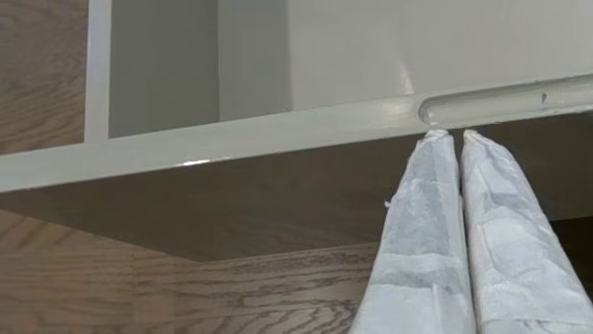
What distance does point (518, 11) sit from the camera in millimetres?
507

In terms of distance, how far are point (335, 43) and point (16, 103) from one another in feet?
2.483

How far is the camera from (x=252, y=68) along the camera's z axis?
1.891 ft

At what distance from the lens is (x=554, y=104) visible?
0.274 metres

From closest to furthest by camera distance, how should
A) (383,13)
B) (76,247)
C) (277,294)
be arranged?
1. (383,13)
2. (277,294)
3. (76,247)

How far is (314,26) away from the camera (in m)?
0.567

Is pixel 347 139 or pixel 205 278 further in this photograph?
pixel 205 278

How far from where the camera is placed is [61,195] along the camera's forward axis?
0.371 meters

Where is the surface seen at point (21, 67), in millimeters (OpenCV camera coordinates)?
(-446, -163, 1160)

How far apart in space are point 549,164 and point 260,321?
61.9 centimetres

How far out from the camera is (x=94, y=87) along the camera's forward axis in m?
0.433

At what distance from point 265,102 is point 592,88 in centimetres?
33.1

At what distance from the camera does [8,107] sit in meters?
1.143

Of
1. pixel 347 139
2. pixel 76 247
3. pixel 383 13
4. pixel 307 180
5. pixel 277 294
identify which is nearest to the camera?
pixel 347 139

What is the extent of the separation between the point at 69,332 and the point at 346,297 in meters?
0.411

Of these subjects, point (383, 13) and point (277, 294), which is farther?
point (277, 294)

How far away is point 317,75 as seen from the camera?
55.3 cm

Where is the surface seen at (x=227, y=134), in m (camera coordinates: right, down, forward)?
(-0.032, -0.016, 0.320)

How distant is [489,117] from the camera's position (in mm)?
281

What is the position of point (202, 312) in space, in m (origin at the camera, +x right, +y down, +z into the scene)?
(-0.125, 0.200, 0.916)

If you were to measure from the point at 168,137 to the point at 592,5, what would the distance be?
0.351 m

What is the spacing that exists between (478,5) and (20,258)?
81.3cm

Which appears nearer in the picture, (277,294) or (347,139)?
(347,139)
